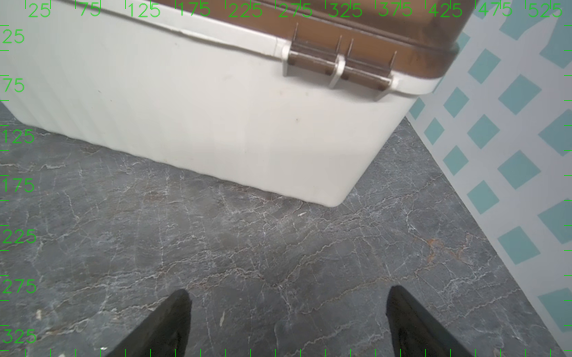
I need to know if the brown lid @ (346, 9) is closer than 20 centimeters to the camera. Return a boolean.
True
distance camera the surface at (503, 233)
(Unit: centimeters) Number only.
26.1
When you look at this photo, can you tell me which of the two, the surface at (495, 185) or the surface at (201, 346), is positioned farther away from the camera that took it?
surface at (495, 185)
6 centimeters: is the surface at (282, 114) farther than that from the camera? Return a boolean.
True
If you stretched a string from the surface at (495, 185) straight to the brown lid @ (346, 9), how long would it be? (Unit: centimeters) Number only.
27.8
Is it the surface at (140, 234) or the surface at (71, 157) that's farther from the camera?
surface at (71, 157)
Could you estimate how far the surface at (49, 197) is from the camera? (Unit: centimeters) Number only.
18.1
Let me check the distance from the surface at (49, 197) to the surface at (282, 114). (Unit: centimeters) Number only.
19.6
